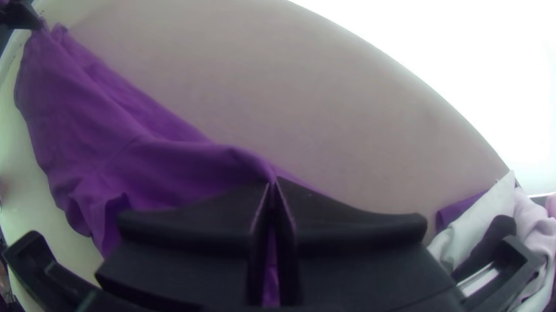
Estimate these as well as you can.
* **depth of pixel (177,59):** 0.203 meters.
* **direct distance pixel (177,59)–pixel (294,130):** 0.147 meters.
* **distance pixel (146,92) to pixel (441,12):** 0.436 meters.
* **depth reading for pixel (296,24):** 0.211 meters.
